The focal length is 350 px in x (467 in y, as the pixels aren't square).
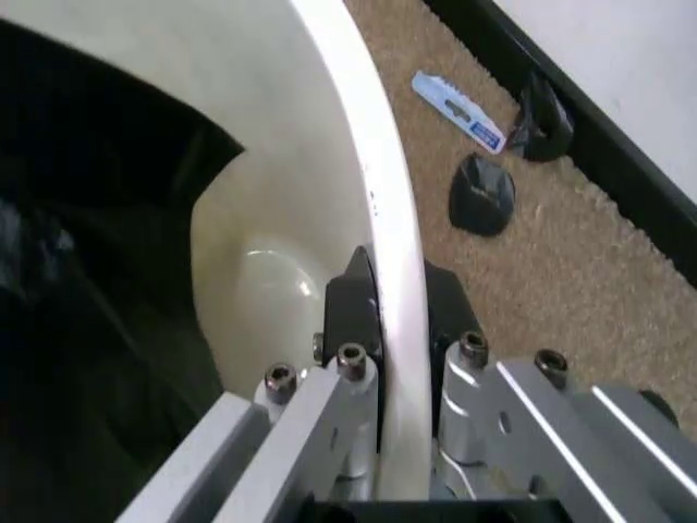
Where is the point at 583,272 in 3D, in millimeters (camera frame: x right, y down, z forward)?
(233, 5, 341)

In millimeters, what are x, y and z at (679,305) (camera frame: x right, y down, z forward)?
(317, 28, 331)

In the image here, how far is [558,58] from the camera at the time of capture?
12.79 inches

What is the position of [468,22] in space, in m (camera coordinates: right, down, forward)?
(0.128, -0.188, 0.360)

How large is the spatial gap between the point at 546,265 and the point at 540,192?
0.183 feet

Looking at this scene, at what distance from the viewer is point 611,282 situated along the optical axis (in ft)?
1.108

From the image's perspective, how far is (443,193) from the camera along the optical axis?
36.2cm

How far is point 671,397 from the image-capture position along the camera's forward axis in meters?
0.321

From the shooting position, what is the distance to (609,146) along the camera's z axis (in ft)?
1.035

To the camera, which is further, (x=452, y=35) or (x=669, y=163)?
(x=452, y=35)

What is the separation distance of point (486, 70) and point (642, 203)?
0.576 ft

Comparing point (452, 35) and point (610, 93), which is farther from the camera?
point (452, 35)

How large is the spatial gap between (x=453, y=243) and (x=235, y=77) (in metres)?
0.256

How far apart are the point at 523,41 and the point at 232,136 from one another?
0.294m

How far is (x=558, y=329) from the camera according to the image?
13.24 inches

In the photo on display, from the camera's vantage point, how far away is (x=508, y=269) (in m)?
0.347

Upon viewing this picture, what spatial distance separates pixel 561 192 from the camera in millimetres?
350

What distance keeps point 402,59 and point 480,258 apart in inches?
7.12

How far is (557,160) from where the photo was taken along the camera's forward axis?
352mm

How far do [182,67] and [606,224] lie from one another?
38.0 cm
